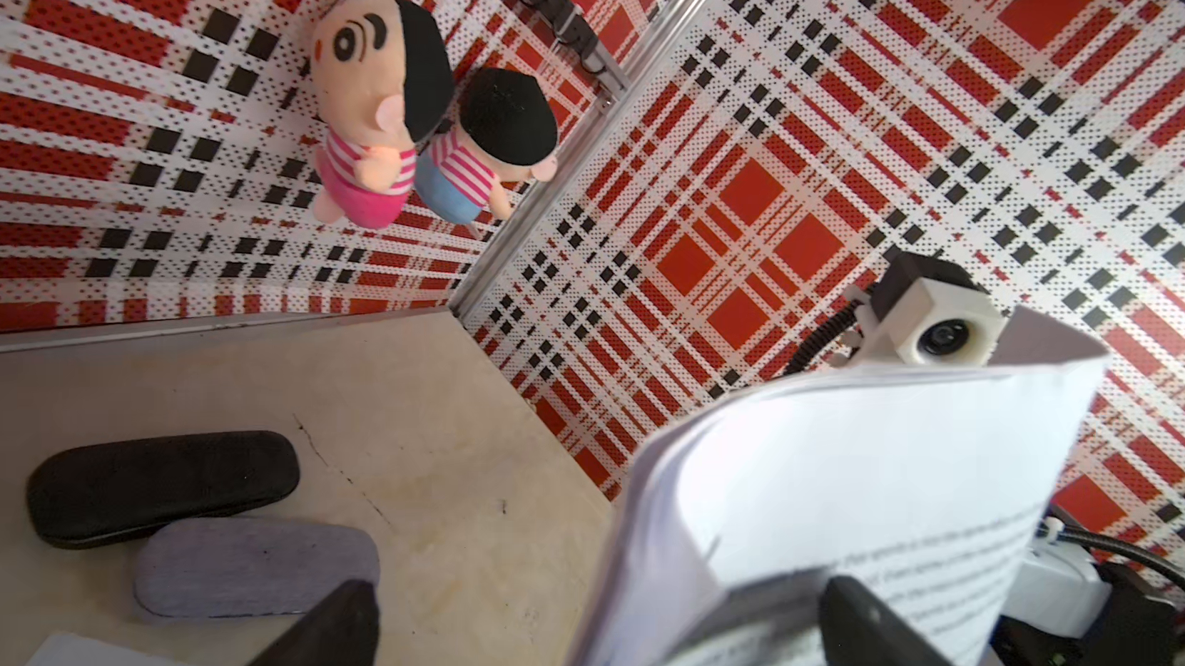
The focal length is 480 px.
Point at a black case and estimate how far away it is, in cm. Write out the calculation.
Position in the image: (114, 490)
Edges: (153, 438), (170, 522)
Apparent span = sqrt((170 - 153)^2 + (522 - 438)^2) = 86 px
True span ≈ 5.8 cm
Distance = focal length * true span / apparent span = 480 * 5.8 / 86 = 32.4 cm
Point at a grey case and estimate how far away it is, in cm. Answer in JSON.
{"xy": [224, 565], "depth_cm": 33.1}
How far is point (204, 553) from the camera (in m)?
0.327
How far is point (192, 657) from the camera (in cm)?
31.6
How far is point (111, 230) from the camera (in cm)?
40.4
